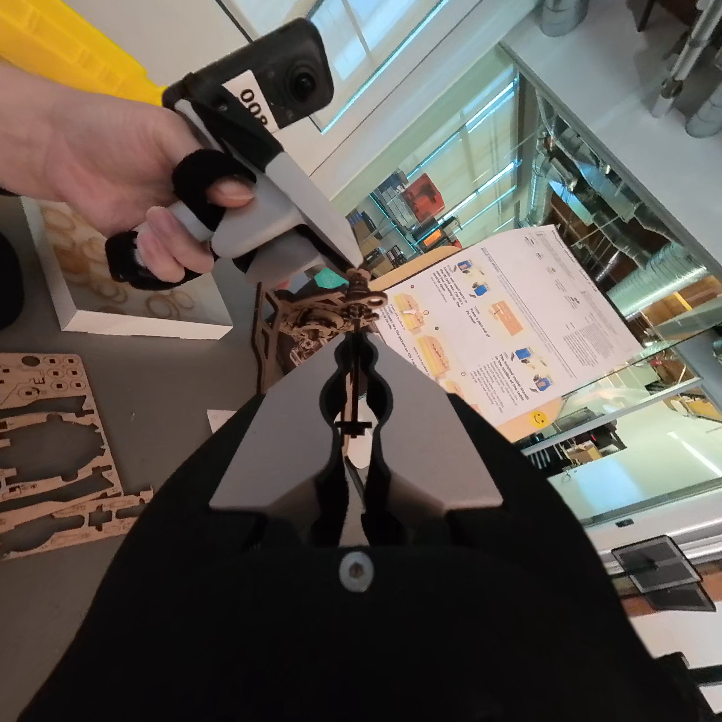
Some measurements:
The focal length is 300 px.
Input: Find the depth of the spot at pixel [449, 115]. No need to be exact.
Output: About 120 in
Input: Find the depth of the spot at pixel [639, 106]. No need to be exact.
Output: About 86 in
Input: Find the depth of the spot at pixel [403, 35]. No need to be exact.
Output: About 104 in
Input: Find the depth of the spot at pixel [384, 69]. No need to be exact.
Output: About 108 in
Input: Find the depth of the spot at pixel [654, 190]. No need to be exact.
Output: About 84 in
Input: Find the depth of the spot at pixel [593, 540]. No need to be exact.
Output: About 131 in
